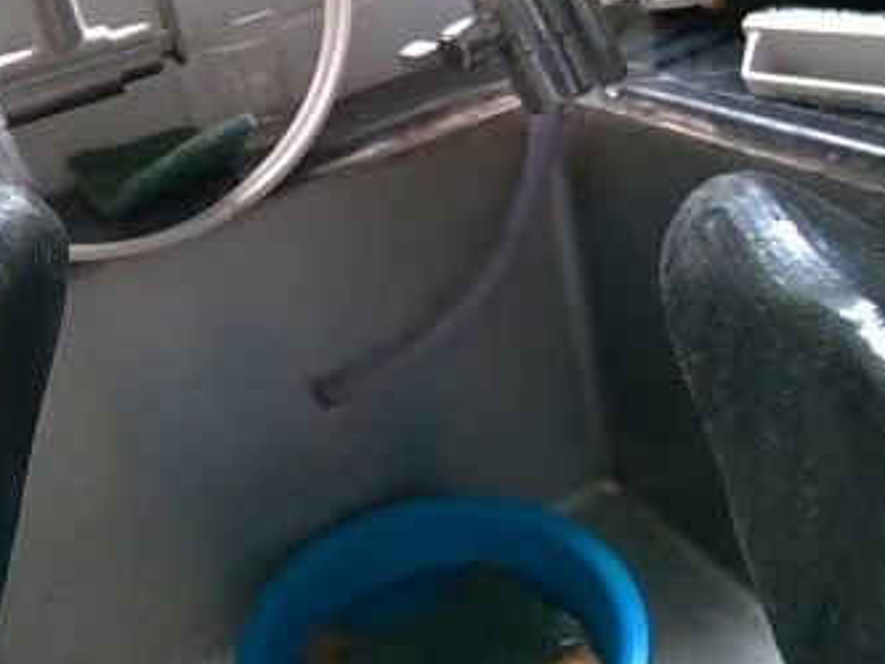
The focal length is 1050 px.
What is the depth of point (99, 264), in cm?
42.0
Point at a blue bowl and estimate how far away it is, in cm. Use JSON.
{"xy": [442, 535], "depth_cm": 47.3}
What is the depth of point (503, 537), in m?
0.467
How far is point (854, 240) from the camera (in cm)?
8.1
